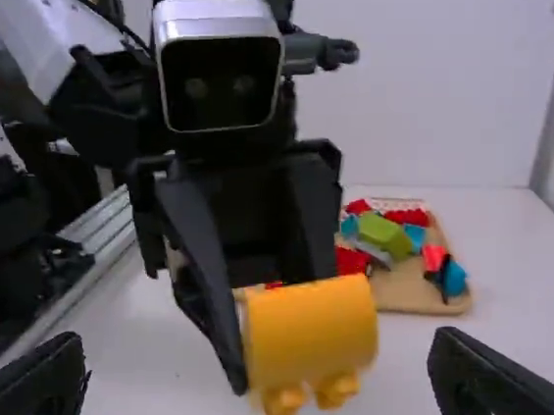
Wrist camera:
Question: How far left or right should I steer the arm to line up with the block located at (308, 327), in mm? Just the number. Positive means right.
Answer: 15

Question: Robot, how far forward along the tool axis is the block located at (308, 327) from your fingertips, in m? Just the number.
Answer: 0.020

